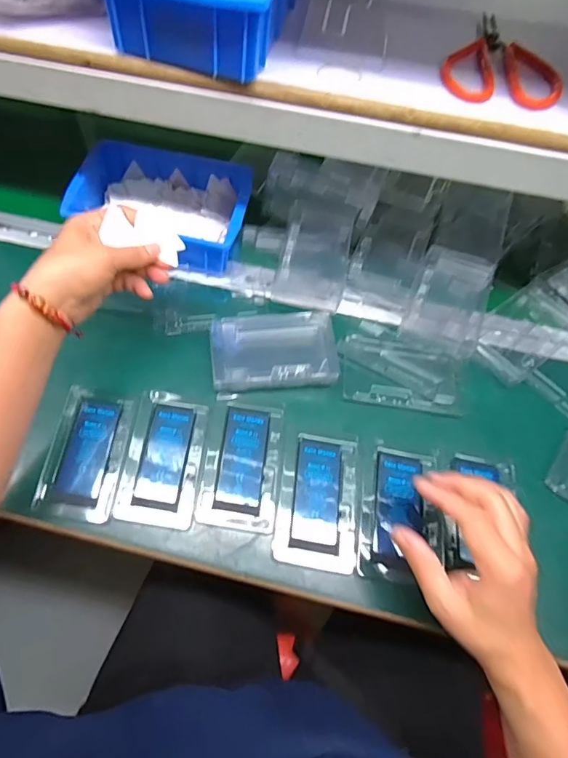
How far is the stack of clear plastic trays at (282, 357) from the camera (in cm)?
48.8
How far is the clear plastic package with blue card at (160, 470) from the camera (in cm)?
44.6
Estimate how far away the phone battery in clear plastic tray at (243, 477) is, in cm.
44.7
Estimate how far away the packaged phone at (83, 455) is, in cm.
45.3
